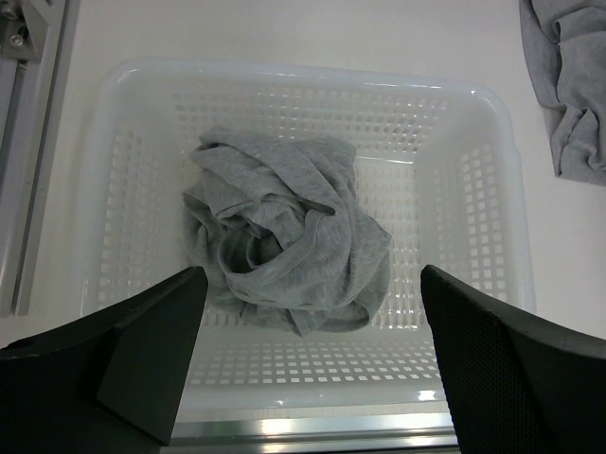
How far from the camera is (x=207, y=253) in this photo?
33.0cm

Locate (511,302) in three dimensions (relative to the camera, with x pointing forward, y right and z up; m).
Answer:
(0.300, 0.167, -0.061)

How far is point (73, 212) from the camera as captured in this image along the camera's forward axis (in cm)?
36.6

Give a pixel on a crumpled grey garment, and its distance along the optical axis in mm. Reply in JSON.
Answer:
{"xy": [285, 227], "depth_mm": 268}

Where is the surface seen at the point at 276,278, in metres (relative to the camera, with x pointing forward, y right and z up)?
(0.272, -0.023, -0.037)

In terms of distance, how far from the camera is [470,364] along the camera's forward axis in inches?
4.03

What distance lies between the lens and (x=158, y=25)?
16.34 inches

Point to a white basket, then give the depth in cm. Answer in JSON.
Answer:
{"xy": [285, 75], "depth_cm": 30.4}

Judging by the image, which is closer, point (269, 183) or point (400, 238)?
point (269, 183)

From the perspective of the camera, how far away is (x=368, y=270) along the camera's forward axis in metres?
0.30

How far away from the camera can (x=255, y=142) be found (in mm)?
268

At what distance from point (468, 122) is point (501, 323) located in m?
0.30

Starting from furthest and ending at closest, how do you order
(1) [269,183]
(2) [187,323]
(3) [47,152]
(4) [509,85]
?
(4) [509,85] → (3) [47,152] → (1) [269,183] → (2) [187,323]

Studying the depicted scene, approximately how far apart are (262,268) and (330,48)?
0.30 m

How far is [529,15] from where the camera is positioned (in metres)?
0.48

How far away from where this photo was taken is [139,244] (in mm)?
323

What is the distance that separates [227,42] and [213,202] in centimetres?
23.5

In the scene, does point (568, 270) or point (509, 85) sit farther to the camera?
point (509, 85)

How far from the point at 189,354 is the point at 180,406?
0.15 metres
